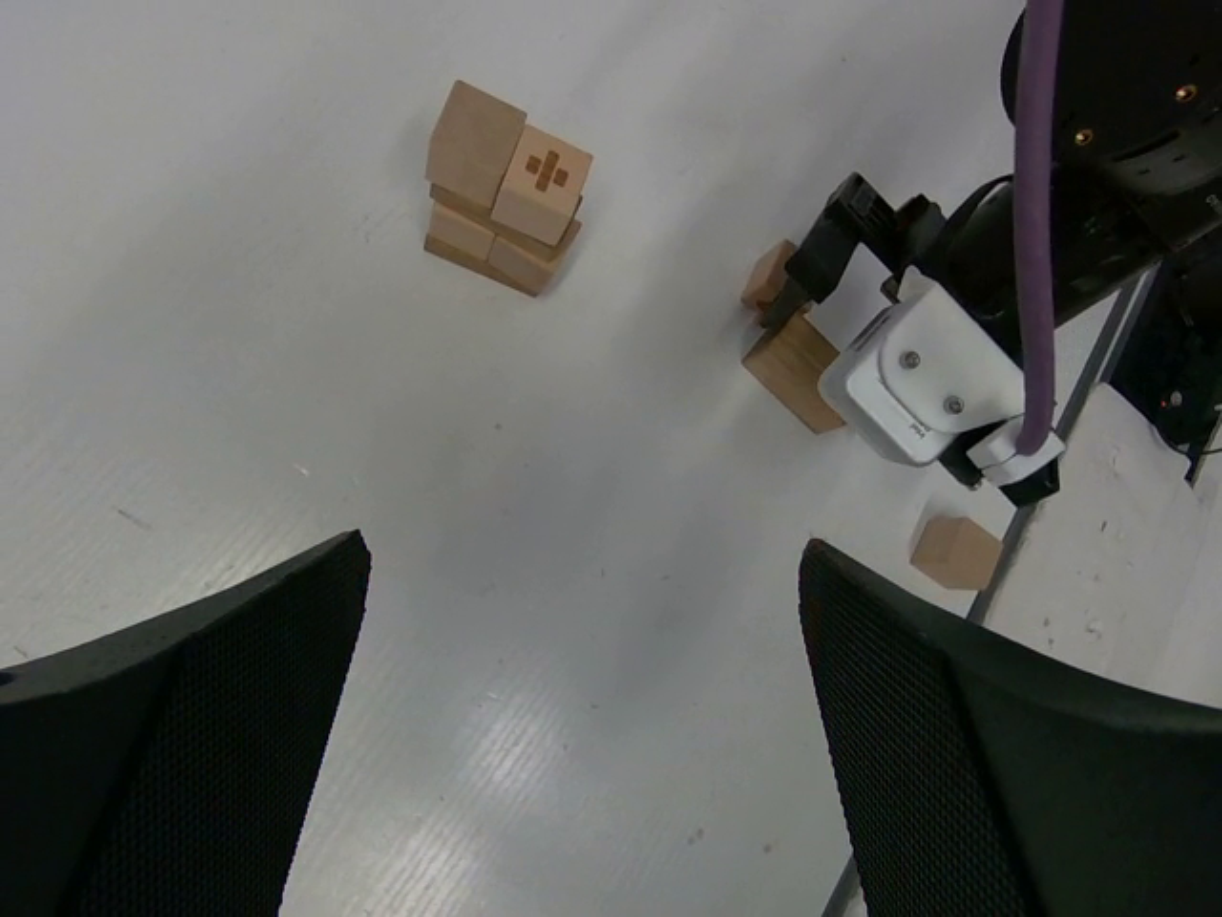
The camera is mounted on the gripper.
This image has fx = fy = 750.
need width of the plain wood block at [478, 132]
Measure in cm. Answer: 3.1
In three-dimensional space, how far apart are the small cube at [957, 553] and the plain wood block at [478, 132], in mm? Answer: 321
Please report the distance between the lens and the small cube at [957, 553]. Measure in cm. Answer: 40.6
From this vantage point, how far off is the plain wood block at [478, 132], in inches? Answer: 11.1
